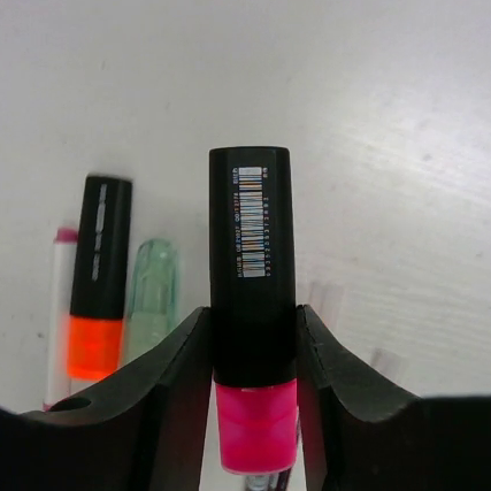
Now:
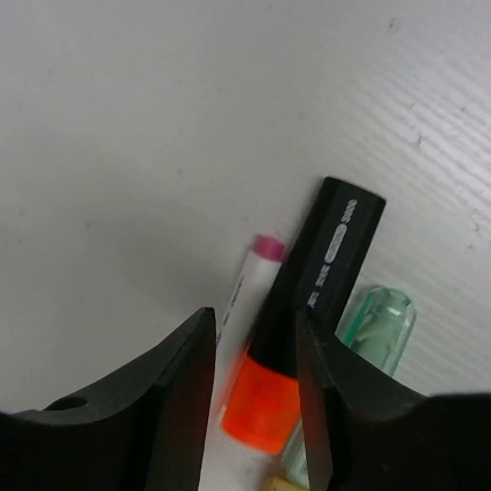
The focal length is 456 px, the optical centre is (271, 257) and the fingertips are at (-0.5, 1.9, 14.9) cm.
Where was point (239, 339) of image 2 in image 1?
[62, 305]
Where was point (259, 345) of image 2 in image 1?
[74, 304]
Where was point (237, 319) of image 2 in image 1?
[56, 291]
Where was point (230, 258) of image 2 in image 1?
[45, 252]
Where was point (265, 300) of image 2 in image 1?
[73, 272]
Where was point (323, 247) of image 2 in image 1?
[94, 223]
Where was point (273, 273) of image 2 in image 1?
[73, 251]
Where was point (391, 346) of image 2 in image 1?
[166, 280]
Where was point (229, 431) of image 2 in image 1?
[69, 372]
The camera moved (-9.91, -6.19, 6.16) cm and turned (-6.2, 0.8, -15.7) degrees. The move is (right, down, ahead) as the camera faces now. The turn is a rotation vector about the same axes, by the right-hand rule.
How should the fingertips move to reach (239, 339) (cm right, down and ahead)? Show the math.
Match in image 1: (62, 305)
Lens distortion: small
Corrected for the turn = (62, 305) rotated by (6.2, -0.8, 15.7) degrees = (56, 197)
Shift in x = 56 - 239 = -183 px
Pixels from centre = 56 - 271 = -215 px
Depth = (focal length · move right - pixels from centre · move ahead) / shift = (456 · (-9.91) - (-215) · 6.16) / (-183) = (-4518.96 - (-1324.4)) / (-183) = -3194.56 / (-183) = 17.5 cm
Right of the camera = (x - centre x) · depth / focal length = (239 - 271) · 17.5 / 456 = -1.2 cm
Down from the camera = (y - centre y) · depth / focal length = (339 - 257) · 17.5 / 456 = 3.1 cm
From the fingertips = (right, down, depth) - fingertips = (-1.2, 3.1, 17.5) - (-0.5, 1.9, 14.9) = (-0.7, 1.2, 2.6) cm
Between the fingers? no
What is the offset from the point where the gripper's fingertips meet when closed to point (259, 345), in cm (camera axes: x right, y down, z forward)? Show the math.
Match in image 1: (74, 304)
Lens distortion: small
Corrected for the turn = (74, 304) rotated by (6.2, -0.8, 15.7) degrees = (68, 199)
Shift in x = 68 - 259 = -191 px
Pixels from centre = 68 - 271 = -203 px
Depth = (focal length · move right - pixels from centre · move ahead) / shift = (456 · (-9.91) - (-203) · 6.16) / (-191) = (-4518.96 - (-1250.48)) / (-191) = -3268.48 / (-191) = 17.1 cm
Right of the camera = (x - centre x) · depth / focal length = (259 - 271) · 17.1 / 456 = -0.5 cm
Down from the camera = (y - centre y) · depth / focal length = (345 - 257) · 17.1 / 456 = 3.3 cm
From the fingertips = (right, down, depth) - fingertips = (-0.5, 3.3, 17.1) - (-0.5, 1.9, 14.9) = (0.0, 1.4, 2.2) cm
Between the fingers? no
